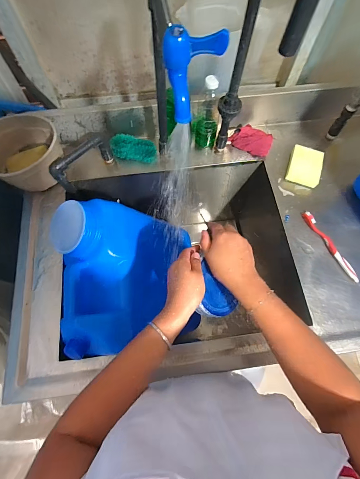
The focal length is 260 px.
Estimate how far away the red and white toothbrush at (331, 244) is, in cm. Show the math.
Opposite edges: (303, 212), (358, 282)
Physical span across the view ≈ 20.4 cm
Span in the image = √((358 - 303)² + (282 - 212)²) = 89 px
Distance = focal length · physical span / span in the image = 260 · 20.4 / 89 = 59.6 cm
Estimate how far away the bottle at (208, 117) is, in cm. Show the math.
Opposite edges: (207, 75), (205, 149)
Physical span across the view ≈ 18.1 cm
Span in the image = √((207 - 205)² + (149 - 75)²) = 74 px
Distance = focal length · physical span / span in the image = 260 · 18.1 / 74 = 63.6 cm
